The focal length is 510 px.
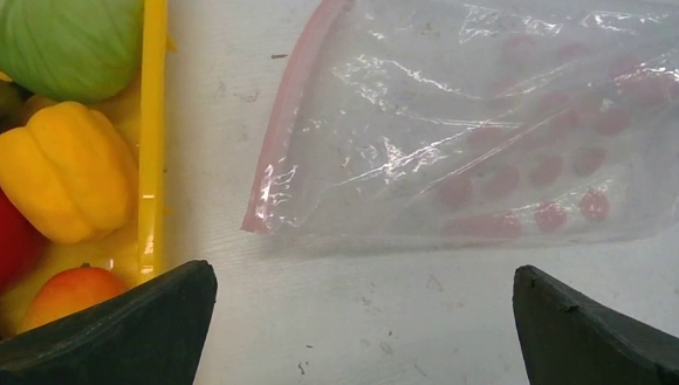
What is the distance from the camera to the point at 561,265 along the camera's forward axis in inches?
15.21

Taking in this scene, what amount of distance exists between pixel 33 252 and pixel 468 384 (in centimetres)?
30.9

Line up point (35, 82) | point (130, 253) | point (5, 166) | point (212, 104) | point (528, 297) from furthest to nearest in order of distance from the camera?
point (212, 104) → point (130, 253) → point (35, 82) → point (5, 166) → point (528, 297)

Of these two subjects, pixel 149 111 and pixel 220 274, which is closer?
pixel 149 111

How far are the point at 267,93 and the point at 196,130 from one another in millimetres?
61

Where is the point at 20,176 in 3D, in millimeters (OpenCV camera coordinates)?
(-185, -9, 310)

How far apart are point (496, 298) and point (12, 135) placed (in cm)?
33.9

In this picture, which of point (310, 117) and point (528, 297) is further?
point (310, 117)

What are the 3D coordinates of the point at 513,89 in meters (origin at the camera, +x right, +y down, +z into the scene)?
(0.145, -0.086, 0.415)

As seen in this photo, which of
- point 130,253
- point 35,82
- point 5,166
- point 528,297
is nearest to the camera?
point 528,297

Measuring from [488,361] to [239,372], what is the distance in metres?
0.183

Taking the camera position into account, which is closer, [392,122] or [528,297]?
[528,297]

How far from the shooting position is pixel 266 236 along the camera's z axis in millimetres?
379

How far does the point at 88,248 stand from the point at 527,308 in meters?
0.324

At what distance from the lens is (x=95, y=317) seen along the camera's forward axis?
0.101 meters

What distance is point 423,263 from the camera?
1.249 feet

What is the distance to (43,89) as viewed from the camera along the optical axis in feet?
1.103

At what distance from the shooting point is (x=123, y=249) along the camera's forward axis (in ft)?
1.203

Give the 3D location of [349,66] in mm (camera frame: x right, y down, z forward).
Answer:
(9, -101, 411)

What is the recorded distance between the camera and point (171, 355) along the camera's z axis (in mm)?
121

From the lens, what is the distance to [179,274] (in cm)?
13.1

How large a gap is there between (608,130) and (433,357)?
24.0 centimetres

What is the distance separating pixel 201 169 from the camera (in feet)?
1.270
